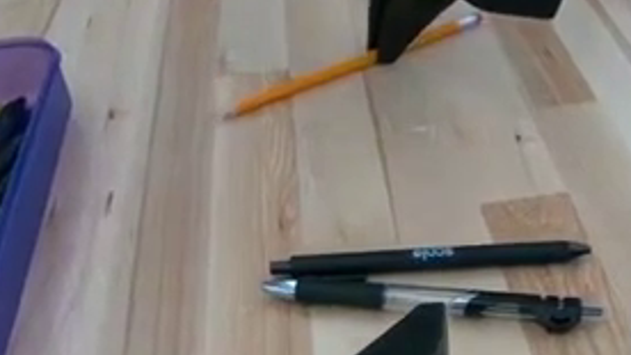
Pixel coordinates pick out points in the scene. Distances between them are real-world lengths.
the spot at pixel column 334, row 56 to the spot at pixel column 435, row 248 straight line: 19.1 cm
the spot at pixel column 145, row 145 to the spot at pixel column 270, row 99 straight line: 7.4 cm
the spot at pixel column 474, row 319 to the spot at pixel column 531, row 351 straight line: 2.9 cm
more distant of the spot at pixel column 145, row 145 / the spot at pixel column 435, row 248: the spot at pixel column 145, row 145
